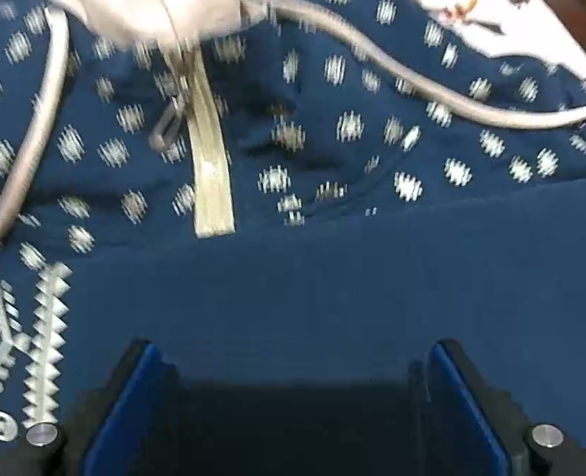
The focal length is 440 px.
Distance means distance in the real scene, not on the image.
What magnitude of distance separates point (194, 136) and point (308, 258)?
71 mm

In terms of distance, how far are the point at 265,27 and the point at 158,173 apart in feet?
0.238

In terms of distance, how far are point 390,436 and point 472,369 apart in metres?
0.048

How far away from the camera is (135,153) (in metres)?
0.172

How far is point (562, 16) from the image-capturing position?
1.429m

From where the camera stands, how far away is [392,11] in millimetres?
196

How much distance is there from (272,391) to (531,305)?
10.1cm

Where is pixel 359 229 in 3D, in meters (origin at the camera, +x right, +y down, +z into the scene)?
(0.025, -0.003, 0.162)

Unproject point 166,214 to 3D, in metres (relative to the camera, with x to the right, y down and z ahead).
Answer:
(-0.051, -0.009, 0.171)

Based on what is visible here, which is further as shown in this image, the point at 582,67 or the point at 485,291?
the point at 582,67

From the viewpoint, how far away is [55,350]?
0.144 m

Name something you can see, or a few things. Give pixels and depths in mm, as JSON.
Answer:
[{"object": "navy hooded jacket", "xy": [351, 144], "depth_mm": 167}]

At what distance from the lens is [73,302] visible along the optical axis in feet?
0.502

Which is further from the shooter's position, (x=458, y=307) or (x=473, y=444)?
(x=458, y=307)

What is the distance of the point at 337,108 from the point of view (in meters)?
0.163

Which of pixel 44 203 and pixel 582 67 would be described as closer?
pixel 44 203

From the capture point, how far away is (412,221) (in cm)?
16.2

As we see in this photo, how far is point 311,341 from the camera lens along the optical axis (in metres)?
0.145
